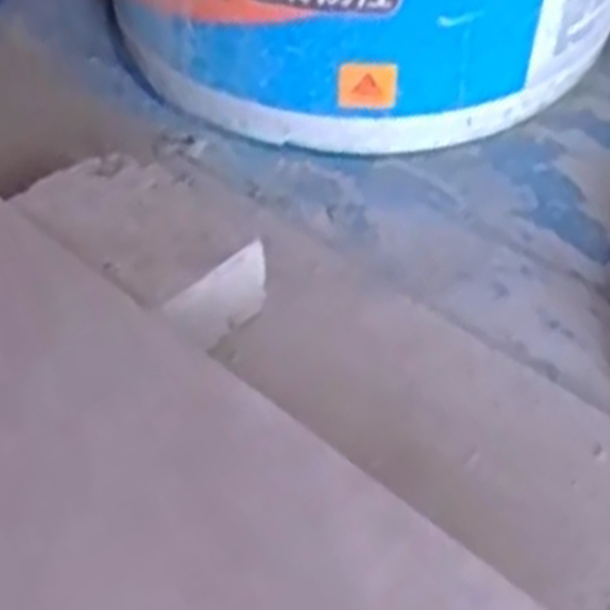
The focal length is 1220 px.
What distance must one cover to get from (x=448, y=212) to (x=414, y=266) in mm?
40

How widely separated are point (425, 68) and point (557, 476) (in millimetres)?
206

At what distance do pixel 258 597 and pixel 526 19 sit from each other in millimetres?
320

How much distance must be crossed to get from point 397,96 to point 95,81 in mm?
171

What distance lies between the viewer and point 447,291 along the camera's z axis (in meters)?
0.555

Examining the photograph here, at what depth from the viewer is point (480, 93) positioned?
59.7cm

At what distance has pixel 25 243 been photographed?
1.605ft

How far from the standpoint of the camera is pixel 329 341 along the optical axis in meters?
0.529

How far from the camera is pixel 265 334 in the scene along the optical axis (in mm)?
529

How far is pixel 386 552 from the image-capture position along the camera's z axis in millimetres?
396

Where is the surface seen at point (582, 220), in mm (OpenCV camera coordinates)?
(130, -39, 583)

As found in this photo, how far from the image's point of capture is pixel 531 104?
62.8 centimetres

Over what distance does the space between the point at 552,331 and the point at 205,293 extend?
15.6 centimetres

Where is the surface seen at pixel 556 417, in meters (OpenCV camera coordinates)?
(0.102, 0.046, 0.503)

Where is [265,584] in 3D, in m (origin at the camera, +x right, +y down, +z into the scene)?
(-0.013, 0.088, 0.383)

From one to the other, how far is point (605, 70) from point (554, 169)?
0.298 feet

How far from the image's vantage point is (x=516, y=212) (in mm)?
582

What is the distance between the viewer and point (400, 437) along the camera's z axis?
1.627ft
